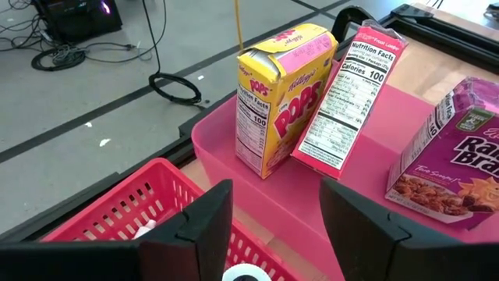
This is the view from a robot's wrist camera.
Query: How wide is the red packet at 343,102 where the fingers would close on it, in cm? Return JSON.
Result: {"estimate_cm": 3.6}
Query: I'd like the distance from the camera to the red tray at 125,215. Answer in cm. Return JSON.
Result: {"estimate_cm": 18.9}
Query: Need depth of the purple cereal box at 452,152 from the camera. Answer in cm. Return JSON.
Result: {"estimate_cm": 18.4}
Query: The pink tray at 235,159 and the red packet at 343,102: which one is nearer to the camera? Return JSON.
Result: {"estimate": "red packet"}
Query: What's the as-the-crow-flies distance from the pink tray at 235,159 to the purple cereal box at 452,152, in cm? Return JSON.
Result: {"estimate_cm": 18.5}
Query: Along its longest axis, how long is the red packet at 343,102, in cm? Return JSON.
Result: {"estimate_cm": 12.2}
